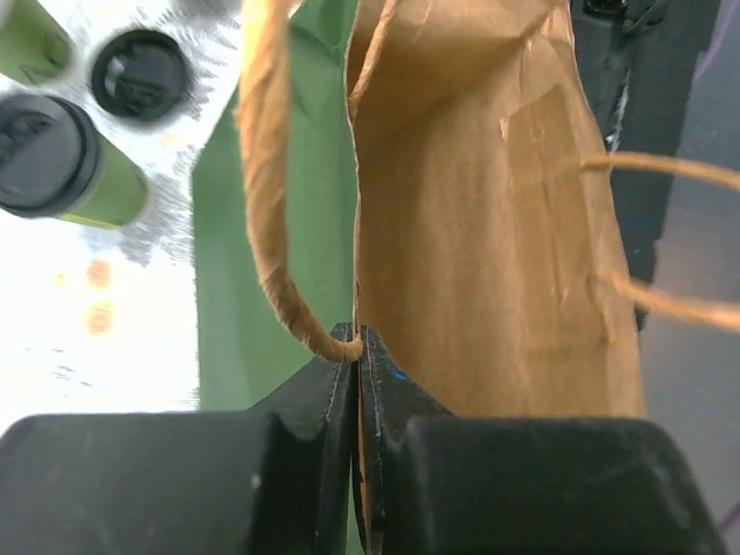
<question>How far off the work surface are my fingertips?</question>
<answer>approx. 249 millimeters</answer>
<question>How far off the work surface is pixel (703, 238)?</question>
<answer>approx. 0 millimeters</answer>
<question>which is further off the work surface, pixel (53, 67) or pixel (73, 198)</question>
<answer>pixel (73, 198)</answer>
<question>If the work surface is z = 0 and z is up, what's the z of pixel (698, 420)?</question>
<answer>approx. 0 millimeters</answer>
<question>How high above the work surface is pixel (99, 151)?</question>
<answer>approx. 104 millimeters</answer>
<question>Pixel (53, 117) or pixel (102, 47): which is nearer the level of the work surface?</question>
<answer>pixel (102, 47)</answer>
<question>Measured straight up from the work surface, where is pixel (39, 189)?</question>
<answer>approx. 116 millimeters</answer>
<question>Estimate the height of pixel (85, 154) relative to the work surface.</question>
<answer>approx. 113 millimeters</answer>
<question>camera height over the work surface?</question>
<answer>approx. 399 millimeters</answer>
